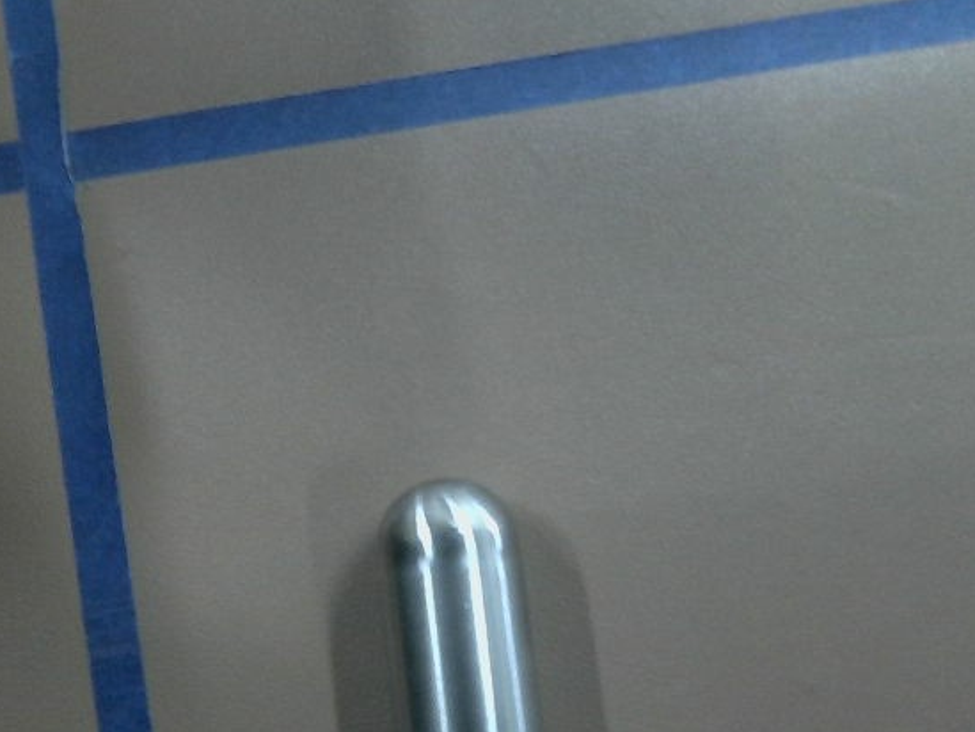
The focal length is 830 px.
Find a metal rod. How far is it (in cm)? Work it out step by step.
Position in the image: (453, 556)
Edge pixels: (404, 661), (527, 647)
Span in pixels = sqrt((527 - 404)^2 + (661 - 647)^2) = 124 px
True span: about 2.1 cm
Depth = focal length * true span / span in pixels = 830 * 2.1 / 124 = 14.1 cm
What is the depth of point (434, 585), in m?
0.14
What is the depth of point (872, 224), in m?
0.15
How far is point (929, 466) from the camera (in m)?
0.15
